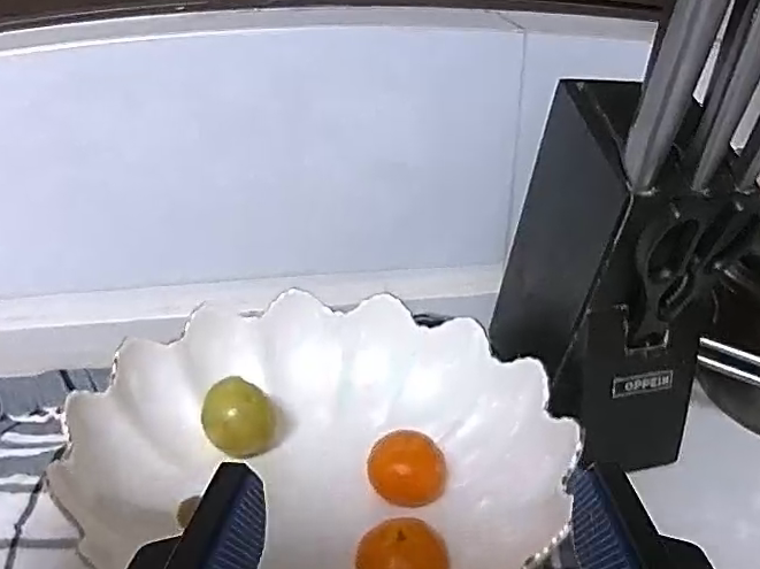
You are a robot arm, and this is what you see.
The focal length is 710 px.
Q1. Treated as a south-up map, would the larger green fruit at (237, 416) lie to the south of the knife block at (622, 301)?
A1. No.

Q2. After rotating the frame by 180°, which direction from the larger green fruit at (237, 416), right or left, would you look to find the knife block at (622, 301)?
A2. Left.

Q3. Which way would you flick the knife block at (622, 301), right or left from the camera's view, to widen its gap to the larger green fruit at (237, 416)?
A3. Right.

